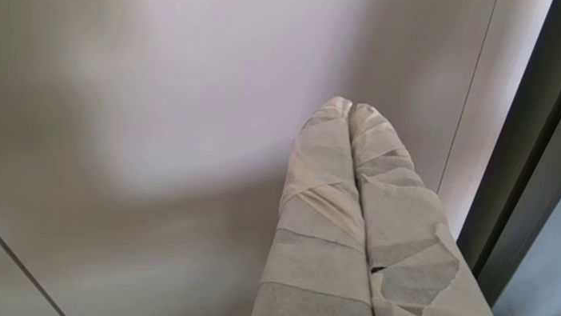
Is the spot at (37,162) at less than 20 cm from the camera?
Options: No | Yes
No
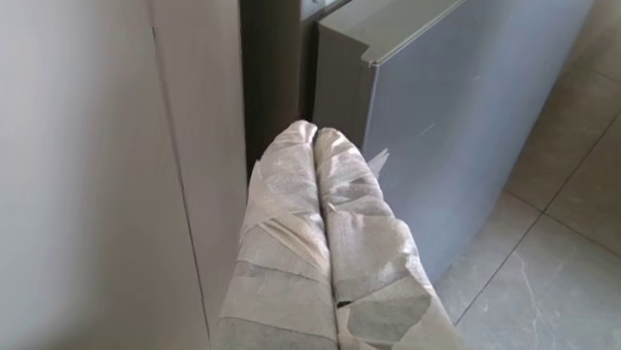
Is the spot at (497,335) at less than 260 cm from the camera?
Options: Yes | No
Yes
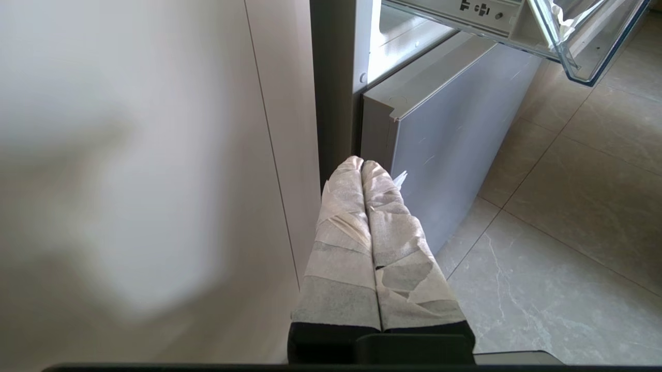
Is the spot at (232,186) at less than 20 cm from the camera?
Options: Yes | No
No
